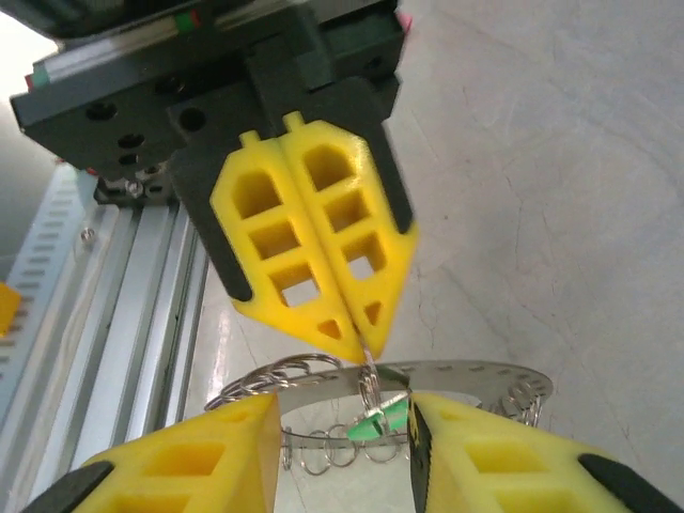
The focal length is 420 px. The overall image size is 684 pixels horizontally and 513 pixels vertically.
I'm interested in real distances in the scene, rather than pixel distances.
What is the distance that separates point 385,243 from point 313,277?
20 mm

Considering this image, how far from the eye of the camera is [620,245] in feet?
0.962

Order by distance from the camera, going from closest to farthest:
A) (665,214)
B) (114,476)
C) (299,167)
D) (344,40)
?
(114,476) → (299,167) → (344,40) → (665,214)

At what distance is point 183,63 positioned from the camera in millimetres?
96

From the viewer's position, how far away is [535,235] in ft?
0.987

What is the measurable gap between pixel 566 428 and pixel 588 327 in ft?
0.217

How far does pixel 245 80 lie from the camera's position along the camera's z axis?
101 millimetres

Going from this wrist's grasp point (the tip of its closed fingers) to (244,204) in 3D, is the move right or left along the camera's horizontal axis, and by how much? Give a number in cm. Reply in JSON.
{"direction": "left", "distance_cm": 2.4}

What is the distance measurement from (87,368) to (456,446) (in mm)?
276

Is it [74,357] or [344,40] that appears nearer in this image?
[344,40]

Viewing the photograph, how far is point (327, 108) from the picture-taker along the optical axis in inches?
3.94

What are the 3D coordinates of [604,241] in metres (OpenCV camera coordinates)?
(0.190, -0.012, 0.295)

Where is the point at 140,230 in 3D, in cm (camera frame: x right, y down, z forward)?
(-15.3, -2.1, 32.5)

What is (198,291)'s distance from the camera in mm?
297

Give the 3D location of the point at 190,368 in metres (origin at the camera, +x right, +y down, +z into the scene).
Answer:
(-0.094, 0.071, 0.269)

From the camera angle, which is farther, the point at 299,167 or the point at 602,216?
the point at 602,216

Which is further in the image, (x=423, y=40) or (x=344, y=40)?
(x=423, y=40)

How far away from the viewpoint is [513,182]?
327 millimetres

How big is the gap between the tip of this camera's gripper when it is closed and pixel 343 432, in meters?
0.162

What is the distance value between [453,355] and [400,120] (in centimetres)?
21.3

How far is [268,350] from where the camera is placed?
269 mm

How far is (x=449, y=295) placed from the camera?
0.281 m

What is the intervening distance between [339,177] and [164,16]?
5.7cm

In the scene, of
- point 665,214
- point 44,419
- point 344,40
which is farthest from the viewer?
point 665,214

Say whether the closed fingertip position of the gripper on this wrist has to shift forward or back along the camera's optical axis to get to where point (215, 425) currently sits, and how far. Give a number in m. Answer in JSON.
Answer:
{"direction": "back", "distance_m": 0.017}

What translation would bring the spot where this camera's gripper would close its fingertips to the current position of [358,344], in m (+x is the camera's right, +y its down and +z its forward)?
(0.004, -0.013, 0.016)

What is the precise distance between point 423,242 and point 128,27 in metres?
0.238
